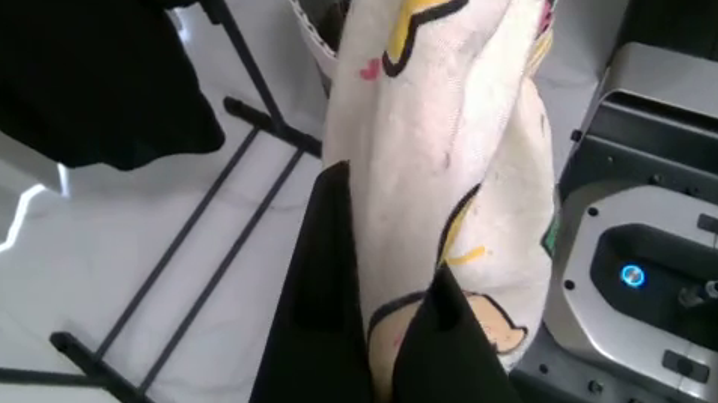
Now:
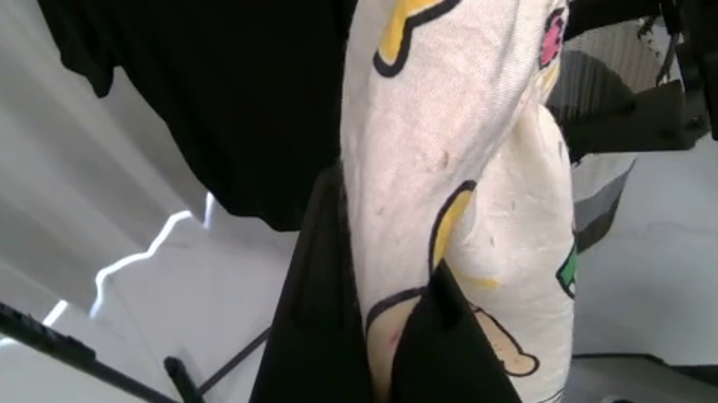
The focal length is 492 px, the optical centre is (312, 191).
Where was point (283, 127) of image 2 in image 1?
[84, 57]
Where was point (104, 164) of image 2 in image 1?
out of view
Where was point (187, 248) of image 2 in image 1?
[42, 217]
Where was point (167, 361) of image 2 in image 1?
[54, 338]
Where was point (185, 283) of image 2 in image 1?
[53, 255]
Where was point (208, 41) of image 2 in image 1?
out of view
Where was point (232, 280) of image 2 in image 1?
[103, 238]
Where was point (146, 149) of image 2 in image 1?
out of view
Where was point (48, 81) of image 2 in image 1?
out of view
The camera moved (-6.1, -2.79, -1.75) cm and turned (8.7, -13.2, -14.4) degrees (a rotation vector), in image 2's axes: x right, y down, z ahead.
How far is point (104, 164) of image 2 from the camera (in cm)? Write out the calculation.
Match in image 1: out of view, so can't triangulate
Depth ~ 136.1 cm
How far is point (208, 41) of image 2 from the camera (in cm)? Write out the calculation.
Match in image 1: out of view, so can't triangulate
Depth ~ 62.5 cm
